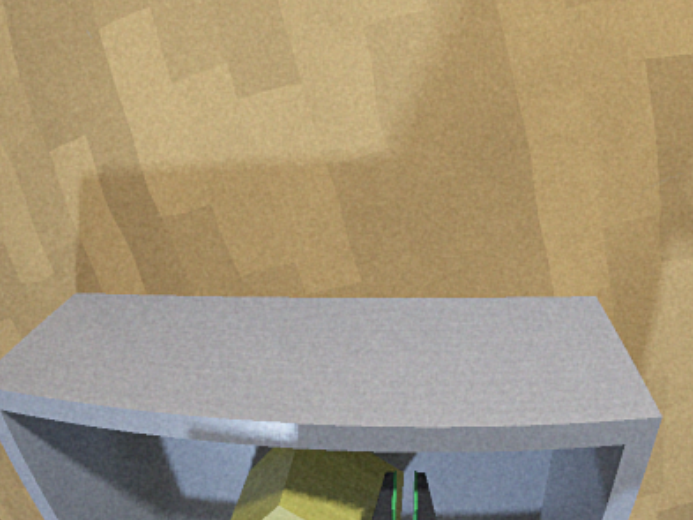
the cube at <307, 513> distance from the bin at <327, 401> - 4.8 centimetres
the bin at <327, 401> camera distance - 11.2 centimetres
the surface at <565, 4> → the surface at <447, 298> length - 8.6 centimetres
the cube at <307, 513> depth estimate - 13.8 centimetres
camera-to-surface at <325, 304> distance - 15.3 centimetres
